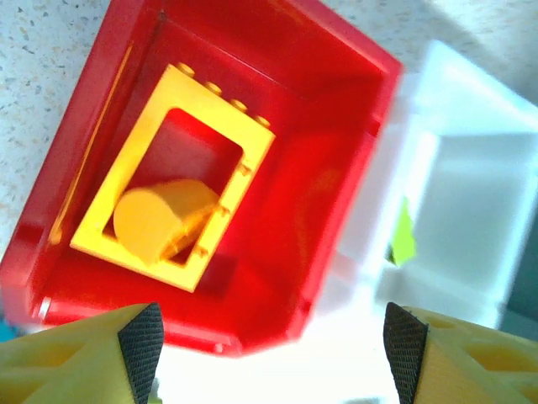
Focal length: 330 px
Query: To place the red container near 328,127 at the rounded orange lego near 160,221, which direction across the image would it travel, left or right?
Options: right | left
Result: left
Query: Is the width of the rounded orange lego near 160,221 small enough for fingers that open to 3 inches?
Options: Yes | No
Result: Yes
